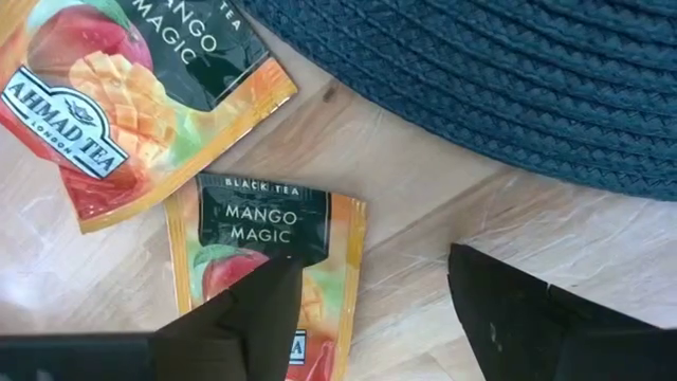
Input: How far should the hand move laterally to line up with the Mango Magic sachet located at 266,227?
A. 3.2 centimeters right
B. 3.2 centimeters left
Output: B
